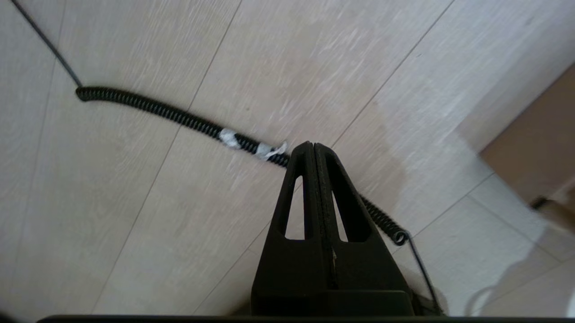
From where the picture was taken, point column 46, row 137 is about 50.3 centimetres away.
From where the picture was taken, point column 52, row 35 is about 41.6 centimetres away.
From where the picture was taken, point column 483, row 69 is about 35.2 centimetres away.
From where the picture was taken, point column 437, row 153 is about 40.7 centimetres away.
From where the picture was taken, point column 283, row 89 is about 40.0 centimetres away.
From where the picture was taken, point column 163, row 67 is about 41.3 centimetres away.
